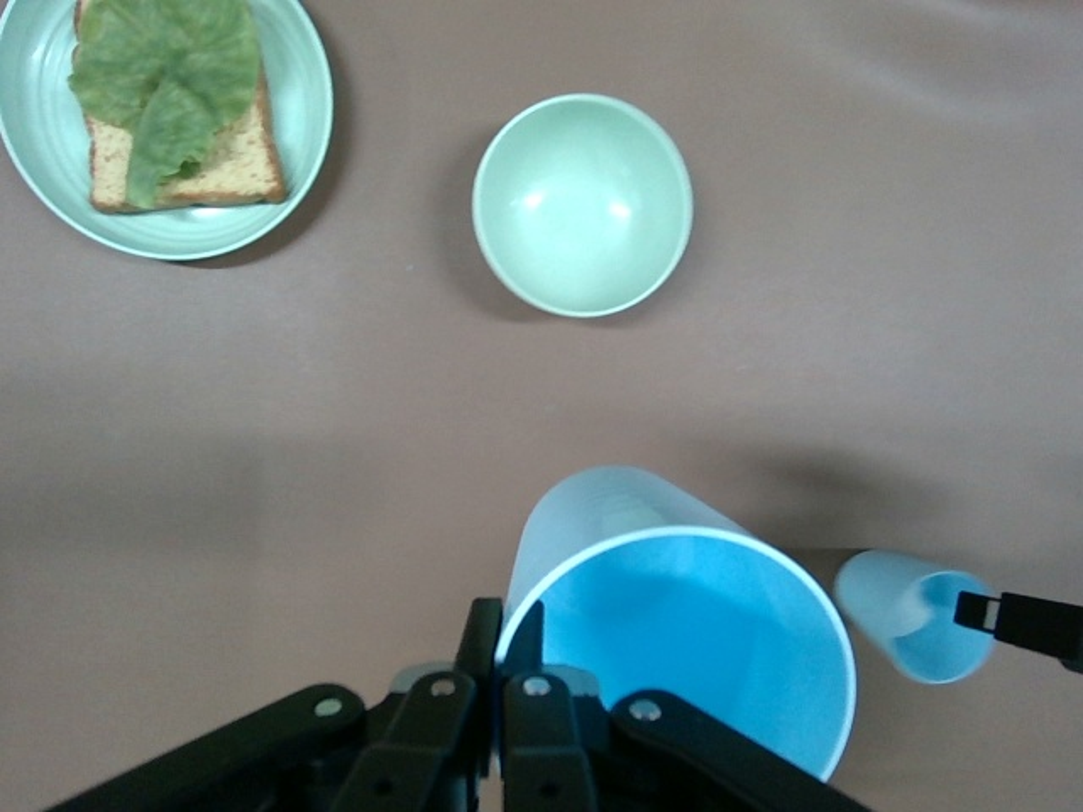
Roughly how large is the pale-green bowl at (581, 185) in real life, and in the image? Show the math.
True size ≈ 13.6 cm
Opposite edges: (533, 107), (632, 305)
Size in pixels = √((632 − 533)² + (305 − 107)²) = 221 px
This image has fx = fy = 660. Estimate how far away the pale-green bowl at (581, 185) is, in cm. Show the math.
Depth = focal length × true size ÷ size in pixels = 660 × 13.6 ÷ 221 = 40.6 cm
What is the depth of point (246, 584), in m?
0.46
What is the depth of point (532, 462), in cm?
47.0
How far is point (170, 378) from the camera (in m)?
0.44
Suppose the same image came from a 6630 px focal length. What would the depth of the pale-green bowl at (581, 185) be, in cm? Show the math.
Depth = focal length × true size ÷ size in pixels = 6630 × 13.6 ÷ 221 = 408.0 cm
